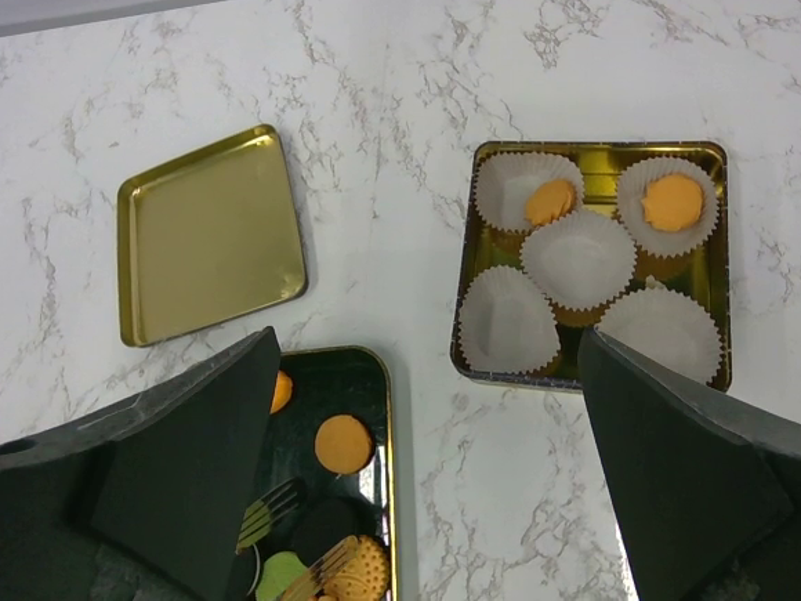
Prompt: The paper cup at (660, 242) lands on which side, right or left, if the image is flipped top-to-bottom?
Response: right

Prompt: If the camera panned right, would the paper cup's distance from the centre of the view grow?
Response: no

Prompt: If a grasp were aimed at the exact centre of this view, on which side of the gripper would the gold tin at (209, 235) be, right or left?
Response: left

